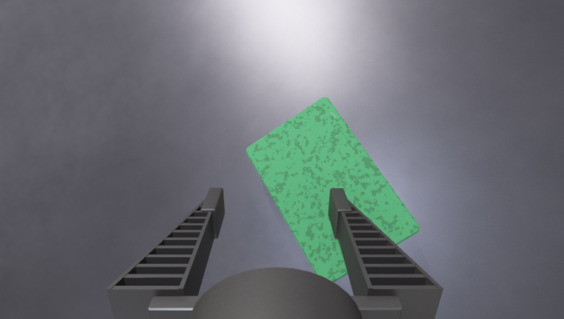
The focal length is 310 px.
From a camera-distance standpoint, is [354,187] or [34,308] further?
[34,308]

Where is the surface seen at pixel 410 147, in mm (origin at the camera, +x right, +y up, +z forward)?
(89, 9, 215)

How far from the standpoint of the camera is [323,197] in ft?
0.629

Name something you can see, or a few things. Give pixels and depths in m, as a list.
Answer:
- sponge [318,167]: 0.196 m

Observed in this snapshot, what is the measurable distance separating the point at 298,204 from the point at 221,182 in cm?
7.8

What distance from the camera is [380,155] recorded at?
21.9 cm

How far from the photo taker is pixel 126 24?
30.0 cm

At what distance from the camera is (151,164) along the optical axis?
0.263 m

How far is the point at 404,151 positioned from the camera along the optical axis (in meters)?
0.215

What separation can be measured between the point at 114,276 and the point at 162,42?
0.678ft

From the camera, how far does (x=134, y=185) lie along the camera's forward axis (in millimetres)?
263

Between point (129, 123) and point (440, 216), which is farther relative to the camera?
point (129, 123)

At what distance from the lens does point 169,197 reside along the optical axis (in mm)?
253

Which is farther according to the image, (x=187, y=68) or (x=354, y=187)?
(x=187, y=68)

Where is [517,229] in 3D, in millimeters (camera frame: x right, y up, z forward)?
(145, -43, 190)

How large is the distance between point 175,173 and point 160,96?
0.237ft

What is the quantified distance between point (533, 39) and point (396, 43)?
0.087m

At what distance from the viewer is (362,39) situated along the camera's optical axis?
9.38 inches
